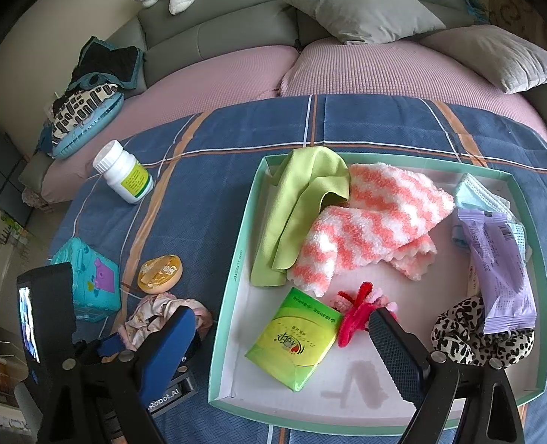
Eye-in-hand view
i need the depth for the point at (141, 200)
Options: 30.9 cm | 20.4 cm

30.9 cm

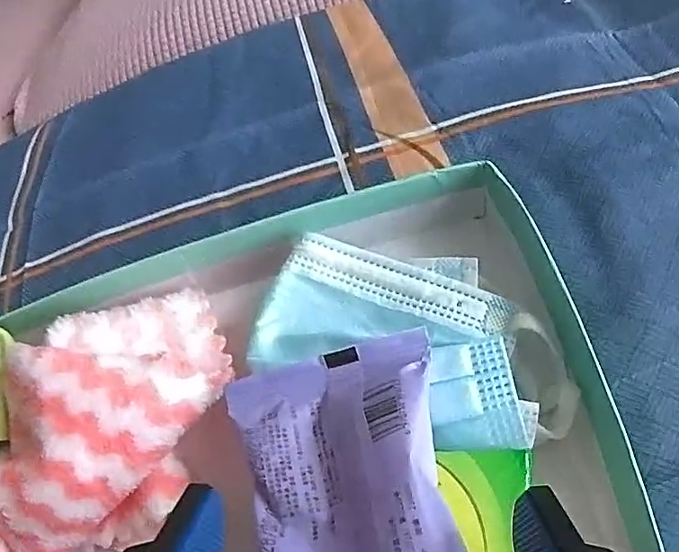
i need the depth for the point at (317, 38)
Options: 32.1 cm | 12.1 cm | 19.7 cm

32.1 cm

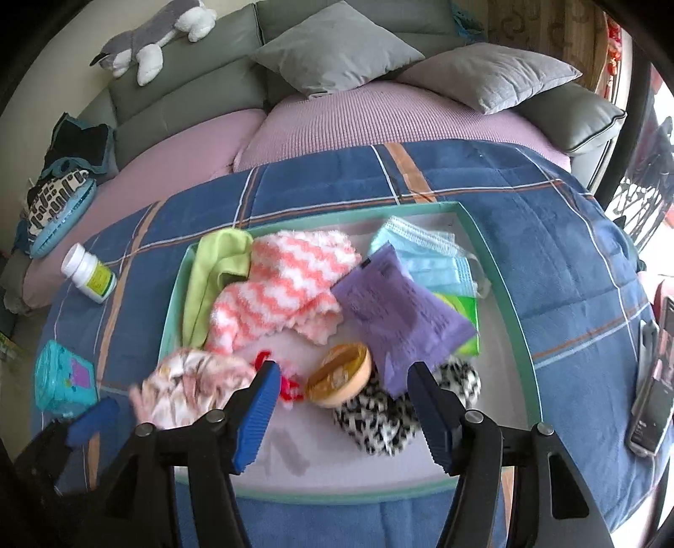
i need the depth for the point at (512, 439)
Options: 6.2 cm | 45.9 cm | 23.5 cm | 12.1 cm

6.2 cm

